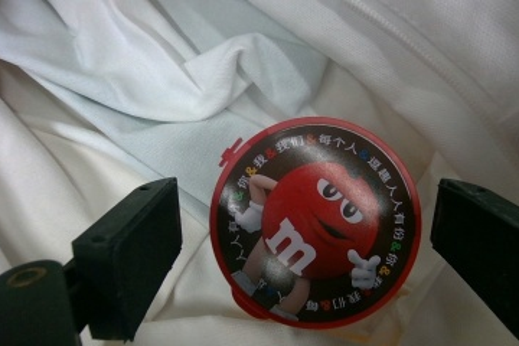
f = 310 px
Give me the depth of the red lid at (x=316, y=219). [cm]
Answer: 9.0cm
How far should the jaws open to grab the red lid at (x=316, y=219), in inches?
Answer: 2.4in
